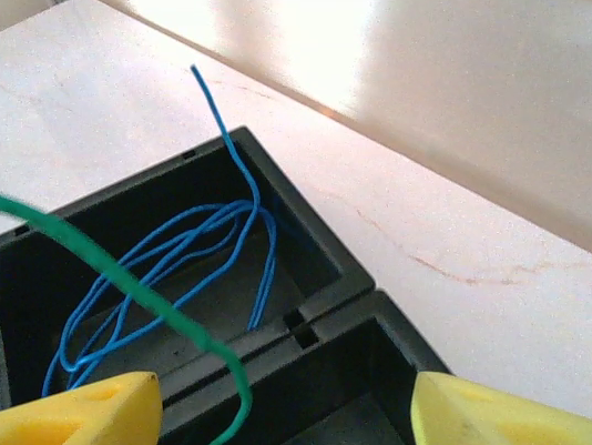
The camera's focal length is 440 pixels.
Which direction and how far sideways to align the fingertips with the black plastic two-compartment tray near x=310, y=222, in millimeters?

11 mm to the right

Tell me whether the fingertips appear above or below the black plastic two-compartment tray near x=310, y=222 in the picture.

below

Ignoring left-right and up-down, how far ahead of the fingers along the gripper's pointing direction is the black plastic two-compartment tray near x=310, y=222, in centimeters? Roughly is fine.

10 cm

